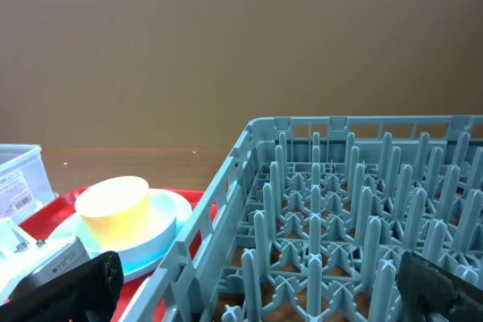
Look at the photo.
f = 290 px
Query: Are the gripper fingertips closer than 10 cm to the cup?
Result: Nope
